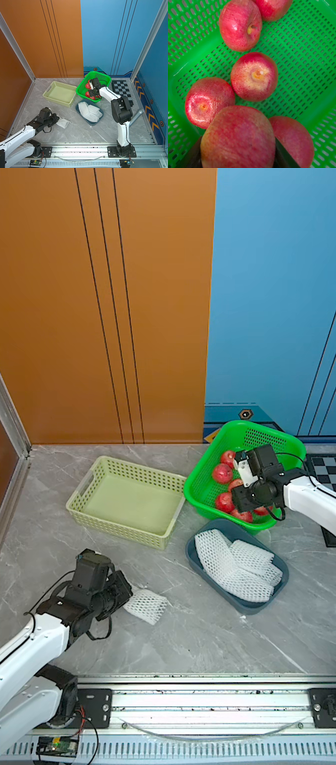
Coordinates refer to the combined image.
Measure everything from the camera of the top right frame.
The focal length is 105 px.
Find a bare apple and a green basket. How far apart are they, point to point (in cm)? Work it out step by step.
Bare apple: pixel (237, 127), depth ~ 6.7 cm
Green basket: pixel (317, 72), depth ~ 17.5 cm
Gap in the image plane ~ 14.1 cm
Depth gap = 17.5 - 6.7 = 10.8 cm
Straight-line distance = sqrt(gap in the image plane**2 + depth gap**2) = sqrt(14.1**2 + 10.8**2) = 17.8 cm
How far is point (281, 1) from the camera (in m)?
0.139
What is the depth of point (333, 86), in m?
0.174
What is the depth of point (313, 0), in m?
0.191
